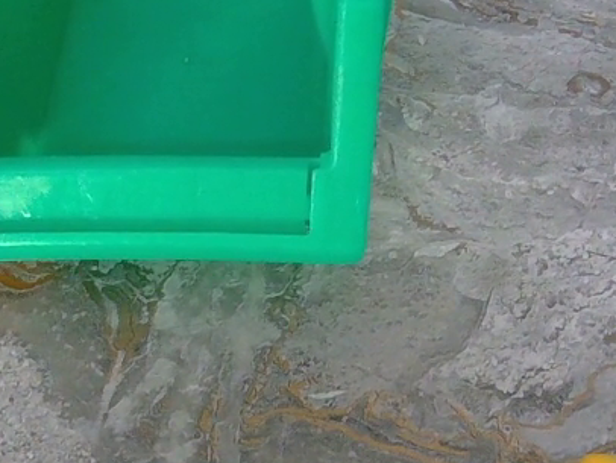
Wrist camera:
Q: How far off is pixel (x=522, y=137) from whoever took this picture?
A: About 8.2 inches.
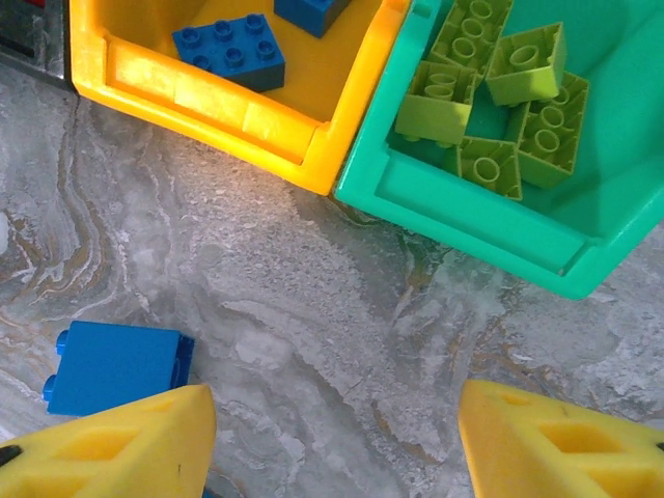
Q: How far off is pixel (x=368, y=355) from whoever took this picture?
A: About 7.3 inches.
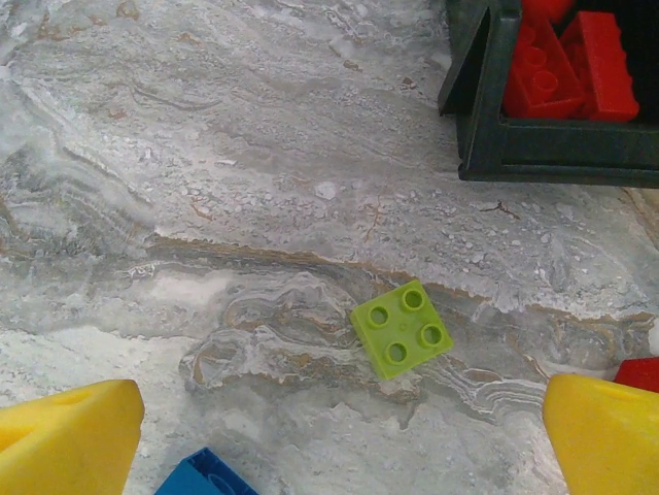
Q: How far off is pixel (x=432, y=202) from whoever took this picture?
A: About 8.2 inches.
